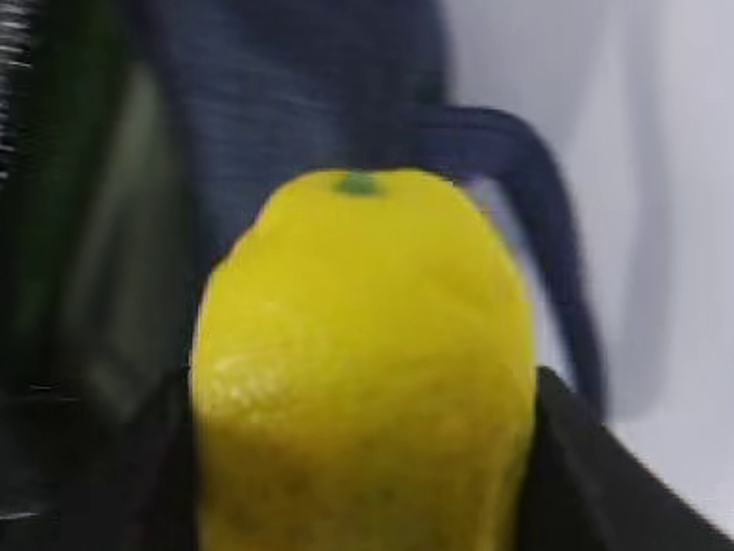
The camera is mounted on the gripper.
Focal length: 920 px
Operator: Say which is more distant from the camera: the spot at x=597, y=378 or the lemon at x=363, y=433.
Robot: The spot at x=597, y=378
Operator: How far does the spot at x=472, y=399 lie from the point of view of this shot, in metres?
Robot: 0.099 metres
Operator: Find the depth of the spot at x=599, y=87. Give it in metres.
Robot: 0.276 metres
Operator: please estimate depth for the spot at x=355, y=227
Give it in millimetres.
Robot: 103 millimetres
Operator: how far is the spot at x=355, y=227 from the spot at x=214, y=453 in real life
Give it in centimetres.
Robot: 2.9 centimetres
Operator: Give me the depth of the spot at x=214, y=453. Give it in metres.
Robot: 0.102 metres
